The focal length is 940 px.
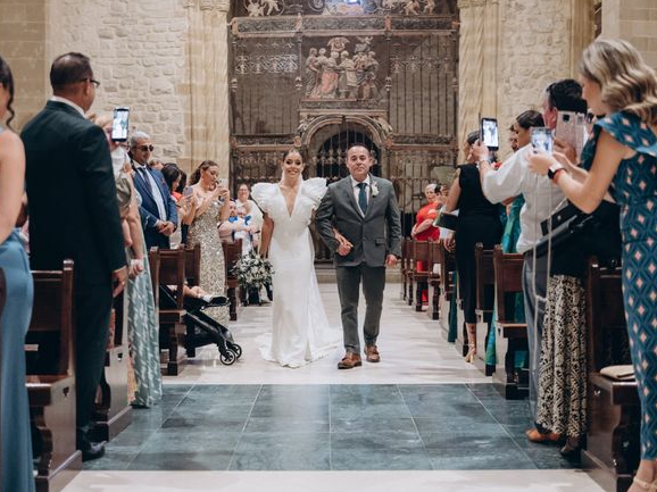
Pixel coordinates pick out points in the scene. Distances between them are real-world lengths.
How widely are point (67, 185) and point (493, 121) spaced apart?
251cm

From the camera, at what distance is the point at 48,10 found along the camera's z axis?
10243 millimetres

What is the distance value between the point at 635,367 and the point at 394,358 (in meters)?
4.54

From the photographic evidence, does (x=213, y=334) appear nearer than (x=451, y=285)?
Yes

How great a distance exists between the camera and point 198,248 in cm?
813

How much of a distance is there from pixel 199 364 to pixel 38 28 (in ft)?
15.5

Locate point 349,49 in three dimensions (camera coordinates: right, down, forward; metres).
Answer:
(0.45, -4.22, 20.29)

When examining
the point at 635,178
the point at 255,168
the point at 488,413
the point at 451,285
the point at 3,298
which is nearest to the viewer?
the point at 3,298

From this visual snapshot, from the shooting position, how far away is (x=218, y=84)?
55.8ft

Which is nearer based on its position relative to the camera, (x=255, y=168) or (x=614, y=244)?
(x=614, y=244)

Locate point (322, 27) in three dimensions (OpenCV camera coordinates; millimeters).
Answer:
(-129, -4490, 19462)

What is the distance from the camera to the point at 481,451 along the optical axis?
4.73 m

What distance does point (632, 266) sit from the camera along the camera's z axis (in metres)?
3.54

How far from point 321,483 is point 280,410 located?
1648mm

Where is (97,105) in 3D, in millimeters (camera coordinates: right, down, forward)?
(-4112, -2506, 16772)

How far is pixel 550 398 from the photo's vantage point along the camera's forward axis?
4.64 meters

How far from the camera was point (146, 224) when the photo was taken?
284 inches

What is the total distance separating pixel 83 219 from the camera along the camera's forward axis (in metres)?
4.36

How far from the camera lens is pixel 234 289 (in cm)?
1149

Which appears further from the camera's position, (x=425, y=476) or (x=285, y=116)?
(x=285, y=116)

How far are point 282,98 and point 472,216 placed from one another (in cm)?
1336

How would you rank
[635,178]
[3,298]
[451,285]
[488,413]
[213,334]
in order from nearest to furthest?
[3,298] → [635,178] → [488,413] → [213,334] → [451,285]

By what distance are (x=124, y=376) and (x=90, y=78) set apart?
6.02 ft
